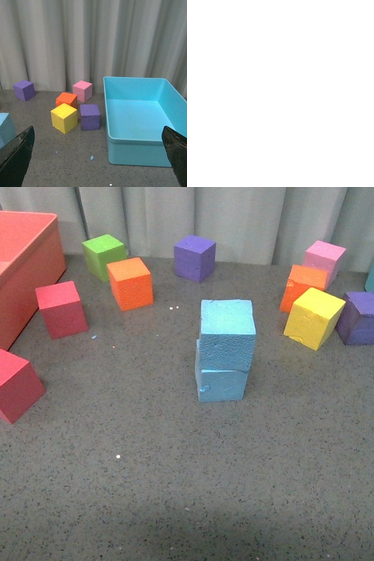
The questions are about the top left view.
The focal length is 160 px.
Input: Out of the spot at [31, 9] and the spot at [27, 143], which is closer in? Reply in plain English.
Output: Going with the spot at [27, 143].
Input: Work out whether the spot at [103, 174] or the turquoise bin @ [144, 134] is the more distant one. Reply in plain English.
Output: That would be the turquoise bin @ [144, 134].
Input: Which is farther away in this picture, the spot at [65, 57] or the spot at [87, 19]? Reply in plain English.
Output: Farther: the spot at [65, 57]
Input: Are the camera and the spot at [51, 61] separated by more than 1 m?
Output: no
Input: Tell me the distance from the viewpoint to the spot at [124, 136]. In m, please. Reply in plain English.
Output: It's about 0.471 m away.
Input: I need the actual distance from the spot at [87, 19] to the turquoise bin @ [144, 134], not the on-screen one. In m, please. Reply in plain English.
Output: About 0.442 m, straight-line.
